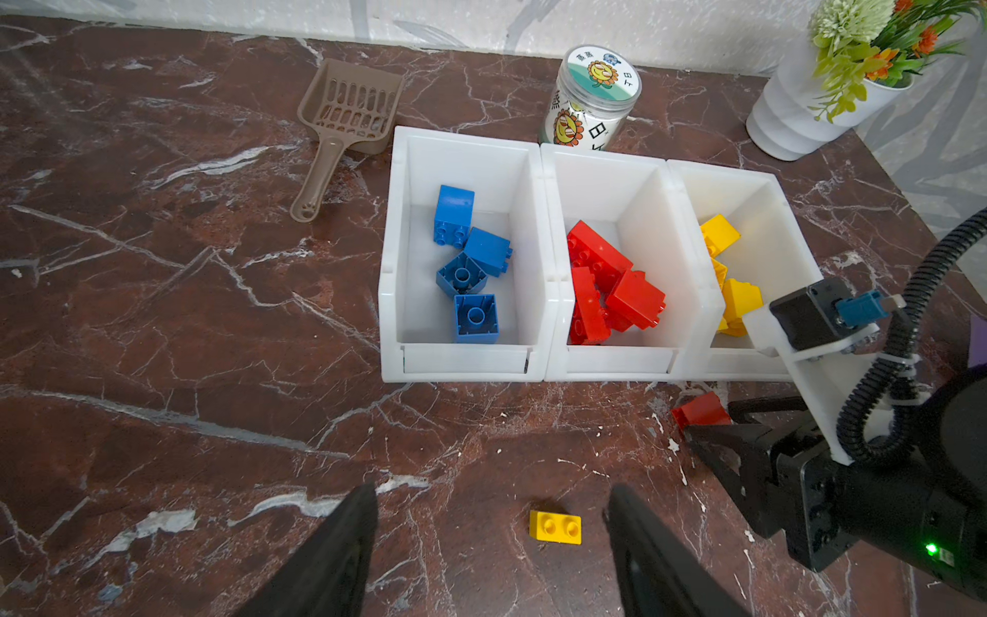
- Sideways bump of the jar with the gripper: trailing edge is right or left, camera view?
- Left.
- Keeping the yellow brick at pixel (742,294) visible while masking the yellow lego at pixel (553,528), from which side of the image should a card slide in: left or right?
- Left.
